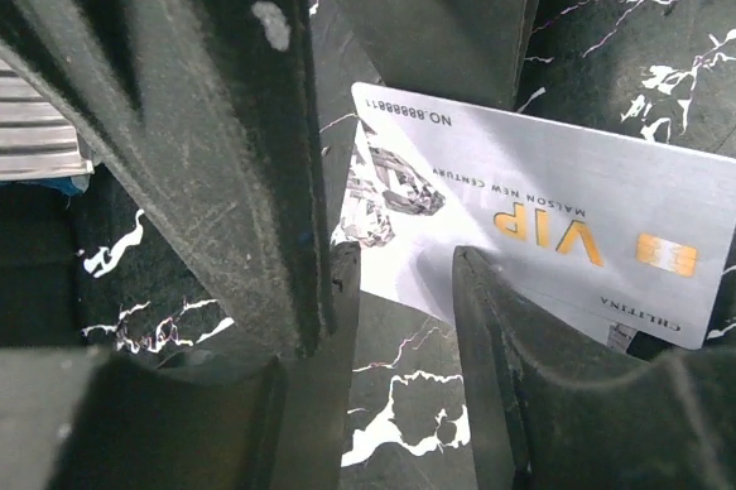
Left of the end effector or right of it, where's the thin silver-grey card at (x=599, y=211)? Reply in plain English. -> Going by the photo, right.
